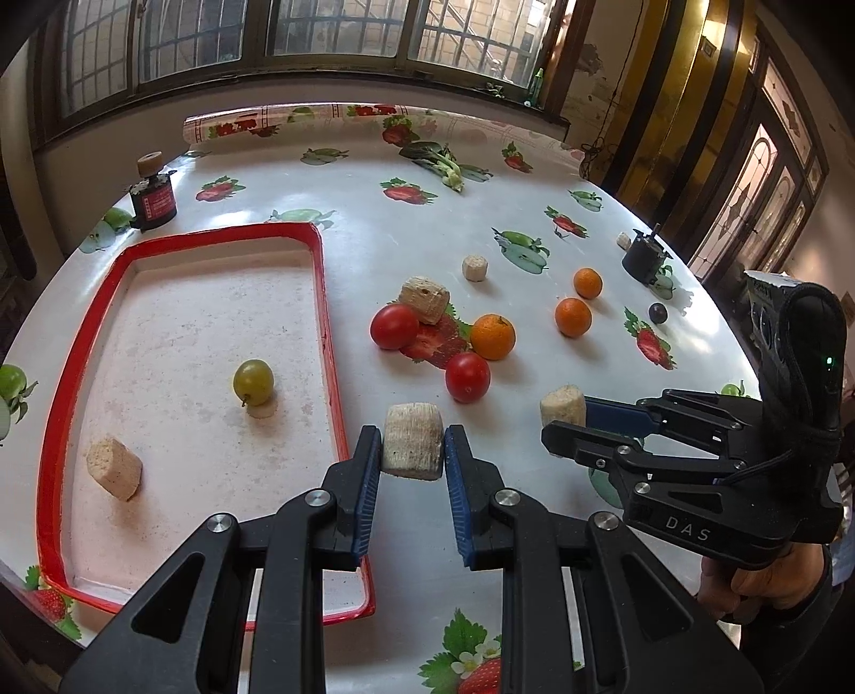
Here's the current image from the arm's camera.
The beige crumbly chunk at (414, 425) measures 0.8 inches across.
Measured from the camera, the beige crumbly chunk at (414, 425) is 4.7 inches away.
Taking depth into account, the beige crumbly chunk at (414, 425) and the red-rimmed tray at (182, 307) are 9.0 inches apart.
